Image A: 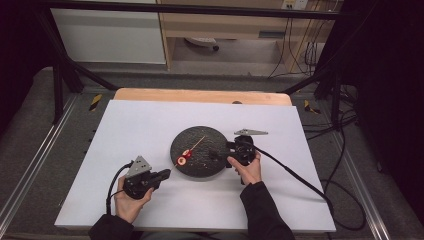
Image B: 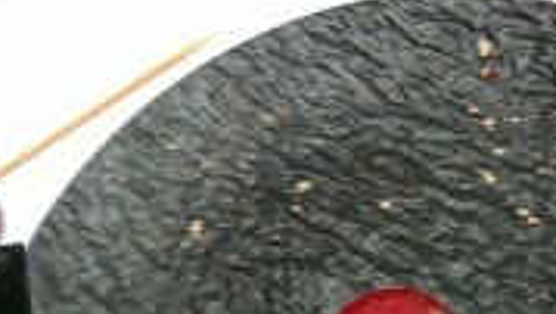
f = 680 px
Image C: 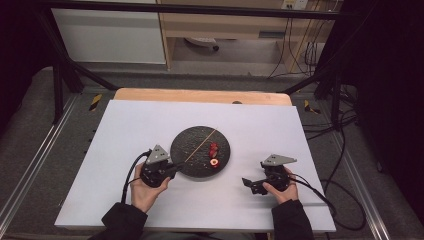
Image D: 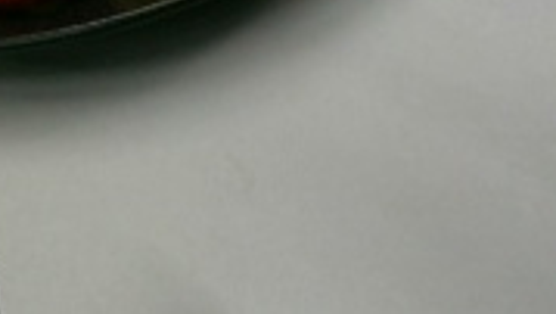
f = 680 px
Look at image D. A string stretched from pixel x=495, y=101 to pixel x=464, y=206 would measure 0.030 metres.
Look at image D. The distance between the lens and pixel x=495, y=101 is 0.152 metres.
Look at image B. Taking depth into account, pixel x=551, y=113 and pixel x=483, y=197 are 0.029 metres apart.
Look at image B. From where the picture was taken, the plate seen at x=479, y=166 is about 0.187 metres away.
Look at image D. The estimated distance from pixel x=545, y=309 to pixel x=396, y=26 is 0.081 metres.
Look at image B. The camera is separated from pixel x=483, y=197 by 0.180 metres.
